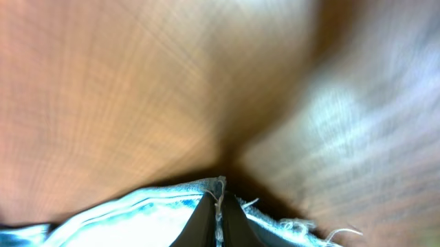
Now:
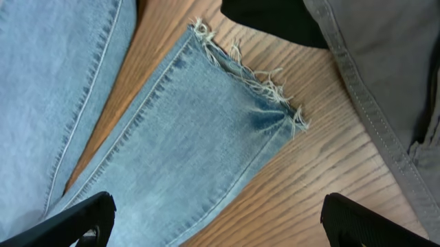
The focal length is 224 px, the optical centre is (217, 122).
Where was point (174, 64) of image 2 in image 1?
out of view
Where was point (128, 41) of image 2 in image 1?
out of view
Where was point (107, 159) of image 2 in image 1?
out of view
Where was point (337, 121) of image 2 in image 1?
out of view
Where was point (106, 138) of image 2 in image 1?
out of view
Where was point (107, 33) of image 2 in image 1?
out of view
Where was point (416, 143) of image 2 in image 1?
out of view
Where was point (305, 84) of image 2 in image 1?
out of view
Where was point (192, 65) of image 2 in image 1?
out of view
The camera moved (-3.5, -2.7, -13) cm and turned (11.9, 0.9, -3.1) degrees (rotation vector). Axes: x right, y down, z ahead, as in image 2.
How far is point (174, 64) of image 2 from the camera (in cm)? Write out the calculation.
Match in image 1: out of view, so can't triangulate
Depth ≈ 20.7 cm
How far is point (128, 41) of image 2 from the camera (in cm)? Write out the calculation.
Match in image 1: out of view, so can't triangulate
Depth ≈ 21.3 cm
